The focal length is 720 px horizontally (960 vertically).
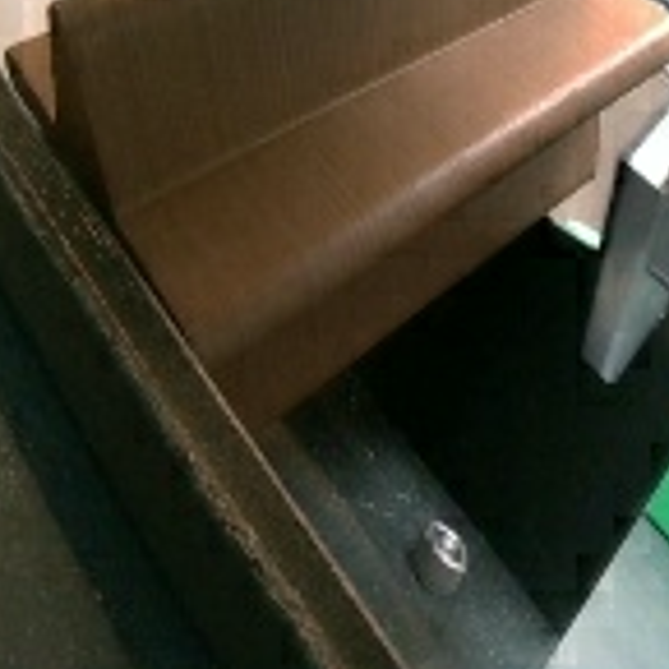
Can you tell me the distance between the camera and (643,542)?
24.1 centimetres

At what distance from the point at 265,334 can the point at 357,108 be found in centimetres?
3.4

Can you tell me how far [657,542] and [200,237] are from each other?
0.695 ft

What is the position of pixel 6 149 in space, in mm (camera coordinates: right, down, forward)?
(-38, -16, 87)

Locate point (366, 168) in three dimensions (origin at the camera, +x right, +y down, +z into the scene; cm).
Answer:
(0.5, -1.9, 10.7)

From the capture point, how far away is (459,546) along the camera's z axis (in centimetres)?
13.4

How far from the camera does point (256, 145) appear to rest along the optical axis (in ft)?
0.351

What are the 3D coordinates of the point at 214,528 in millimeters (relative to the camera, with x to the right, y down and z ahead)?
(-11, 13, 69)

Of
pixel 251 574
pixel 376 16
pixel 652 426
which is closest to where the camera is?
pixel 251 574

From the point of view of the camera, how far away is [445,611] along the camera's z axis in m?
0.131

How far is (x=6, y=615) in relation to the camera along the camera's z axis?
0.091 m

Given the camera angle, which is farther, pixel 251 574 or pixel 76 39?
pixel 76 39

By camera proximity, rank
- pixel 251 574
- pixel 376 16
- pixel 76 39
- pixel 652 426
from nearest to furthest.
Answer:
1. pixel 251 574
2. pixel 76 39
3. pixel 376 16
4. pixel 652 426

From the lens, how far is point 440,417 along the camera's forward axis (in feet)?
0.533

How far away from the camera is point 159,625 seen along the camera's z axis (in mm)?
103

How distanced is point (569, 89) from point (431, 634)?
0.075 m

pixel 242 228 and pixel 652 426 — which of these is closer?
pixel 242 228

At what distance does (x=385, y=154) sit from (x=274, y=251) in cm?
2.3

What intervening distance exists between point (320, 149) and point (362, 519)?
5.4 cm

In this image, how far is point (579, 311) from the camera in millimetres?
144

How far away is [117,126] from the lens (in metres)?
0.095

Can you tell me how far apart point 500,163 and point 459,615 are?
62mm

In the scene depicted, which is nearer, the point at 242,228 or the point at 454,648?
the point at 242,228
